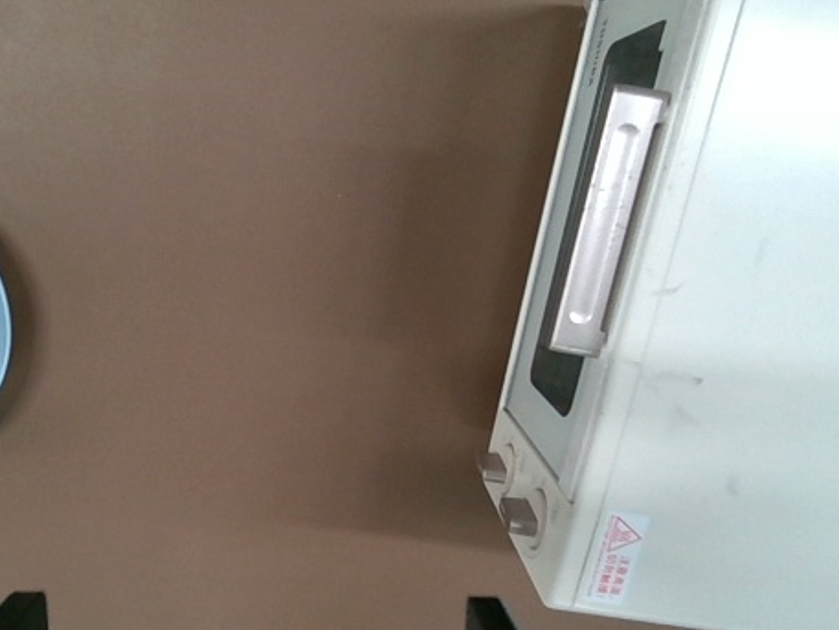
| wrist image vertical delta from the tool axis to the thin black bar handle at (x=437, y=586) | No thin black bar handle visible |
